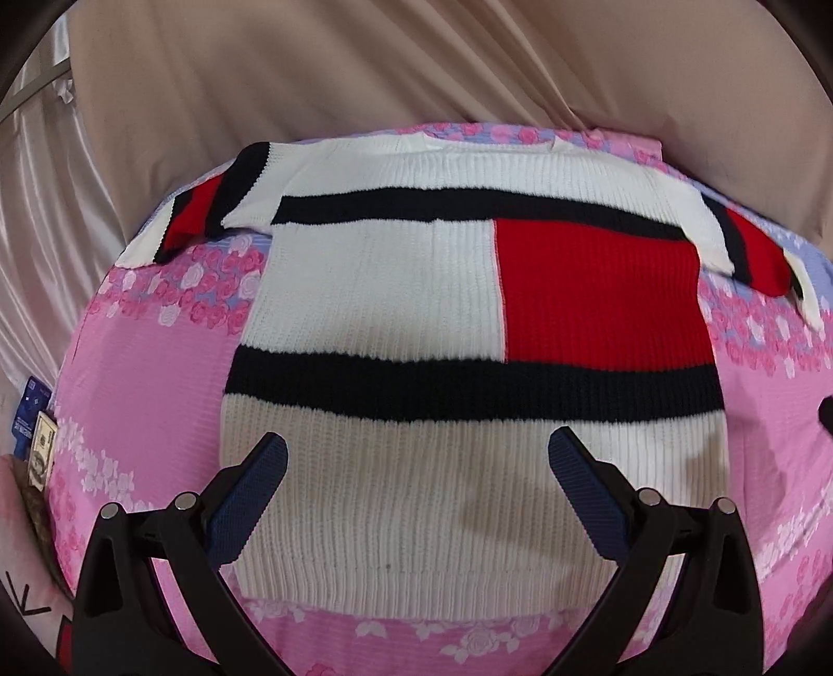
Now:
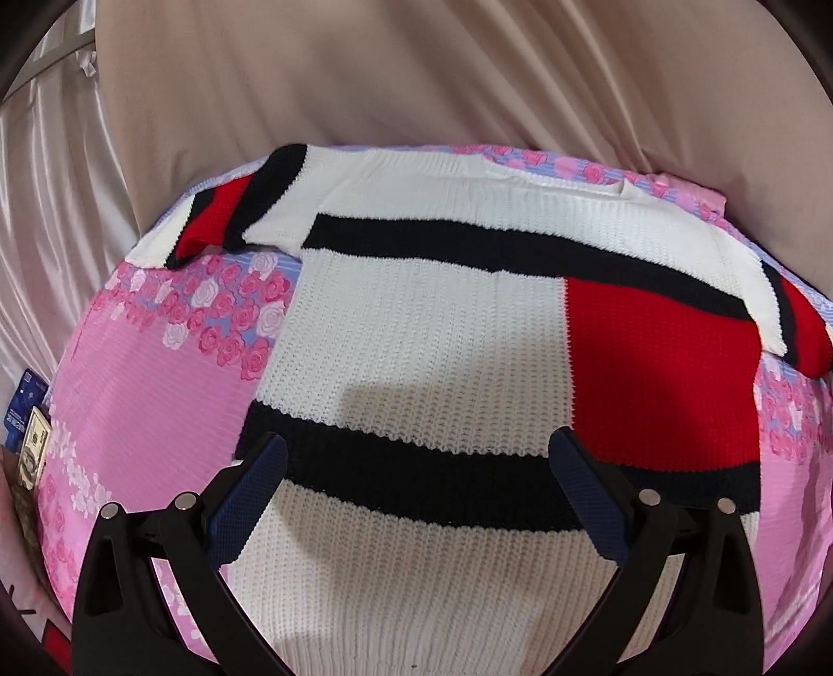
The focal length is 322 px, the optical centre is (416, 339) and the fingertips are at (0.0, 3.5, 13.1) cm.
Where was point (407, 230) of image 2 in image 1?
[357, 199]
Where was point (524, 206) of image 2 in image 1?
[457, 168]
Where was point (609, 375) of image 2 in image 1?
[540, 292]
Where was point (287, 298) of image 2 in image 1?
[262, 266]
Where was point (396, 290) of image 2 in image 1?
[350, 245]
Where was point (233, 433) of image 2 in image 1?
[223, 378]
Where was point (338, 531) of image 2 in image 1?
[310, 435]
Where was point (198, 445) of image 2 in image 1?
[194, 393]
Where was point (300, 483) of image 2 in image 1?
[276, 402]
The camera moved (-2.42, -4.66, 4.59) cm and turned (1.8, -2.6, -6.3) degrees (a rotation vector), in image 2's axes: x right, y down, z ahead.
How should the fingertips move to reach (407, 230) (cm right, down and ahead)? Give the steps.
Same point in image 1: (357, 199)
Lens distortion: too large to triangulate
Estimated depth ≈ 27.7 cm
Right of the camera ≈ -0.8 cm
Down from the camera ≈ -9.8 cm
Offset = (right, down, depth) - fingertips = (-0.8, -9.8, 27.7) - (0.0, 3.5, 13.1) = (-0.8, -13.3, 14.6) cm
Would the fingertips close on that exact spot? no
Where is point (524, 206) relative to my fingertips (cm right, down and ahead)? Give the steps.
Same point in image 1: (457, 168)
Lens distortion: too large to triangulate
Estimated depth ≈ 29.1 cm
Right of the camera ≈ 10.9 cm
Down from the camera ≈ -13.4 cm
Offset = (right, down, depth) - fingertips = (10.9, -13.4, 29.1) - (0.0, 3.5, 13.1) = (10.9, -16.9, 16.0) cm
Would the fingertips close on that exact spot? no
